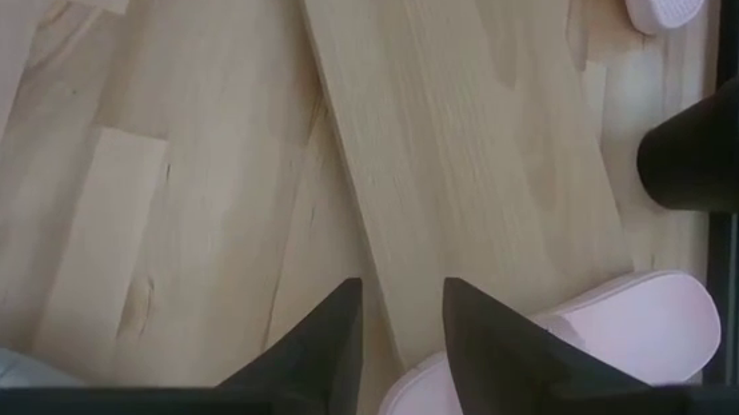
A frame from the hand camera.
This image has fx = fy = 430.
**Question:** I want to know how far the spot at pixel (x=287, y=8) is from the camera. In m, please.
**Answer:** about 0.326 metres

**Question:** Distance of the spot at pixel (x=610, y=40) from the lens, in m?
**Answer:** about 0.406 metres

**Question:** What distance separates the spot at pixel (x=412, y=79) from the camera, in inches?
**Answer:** about 11.2 inches

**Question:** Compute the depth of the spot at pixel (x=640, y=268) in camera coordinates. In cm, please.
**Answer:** about 38.3 centimetres

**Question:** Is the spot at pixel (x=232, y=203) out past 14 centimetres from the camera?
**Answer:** yes

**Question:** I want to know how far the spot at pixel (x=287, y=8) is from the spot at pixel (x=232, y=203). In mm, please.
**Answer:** about 153 millimetres

